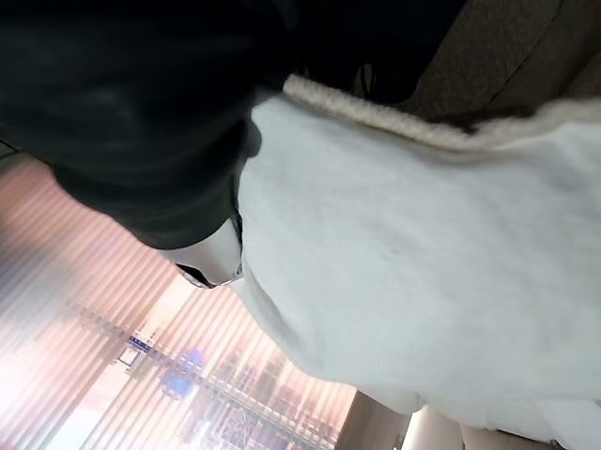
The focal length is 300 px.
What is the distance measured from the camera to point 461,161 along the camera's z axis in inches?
2.67

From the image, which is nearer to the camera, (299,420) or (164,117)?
(164,117)

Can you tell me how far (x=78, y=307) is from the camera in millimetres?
1023

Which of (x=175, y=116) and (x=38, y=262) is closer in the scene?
(x=175, y=116)

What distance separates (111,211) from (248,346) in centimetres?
112.6

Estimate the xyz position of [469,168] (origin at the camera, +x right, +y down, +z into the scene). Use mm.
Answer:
(41, -16, 67)

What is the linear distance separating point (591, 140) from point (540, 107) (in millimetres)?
12

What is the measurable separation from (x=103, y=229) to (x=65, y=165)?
1251 mm

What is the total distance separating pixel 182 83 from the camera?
0.060m

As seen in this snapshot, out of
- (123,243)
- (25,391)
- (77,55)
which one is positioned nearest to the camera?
(77,55)

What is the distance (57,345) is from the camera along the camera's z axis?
38.13 inches

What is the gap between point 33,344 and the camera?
94.9 cm

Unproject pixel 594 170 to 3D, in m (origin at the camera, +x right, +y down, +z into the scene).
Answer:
(0.067, -0.015, 0.064)

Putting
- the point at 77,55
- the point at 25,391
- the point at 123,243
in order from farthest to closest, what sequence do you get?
the point at 123,243, the point at 25,391, the point at 77,55

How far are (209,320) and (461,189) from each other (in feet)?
3.740

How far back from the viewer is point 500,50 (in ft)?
0.451

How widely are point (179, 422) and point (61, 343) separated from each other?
467 mm

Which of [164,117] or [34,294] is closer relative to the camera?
[164,117]

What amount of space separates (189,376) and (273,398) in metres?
0.313

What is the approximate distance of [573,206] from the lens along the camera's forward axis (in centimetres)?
6.7

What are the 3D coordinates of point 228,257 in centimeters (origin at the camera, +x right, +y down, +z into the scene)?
(-2.2, 0.7, 11.2)

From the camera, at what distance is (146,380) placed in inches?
39.32

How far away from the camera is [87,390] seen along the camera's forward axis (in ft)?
3.111
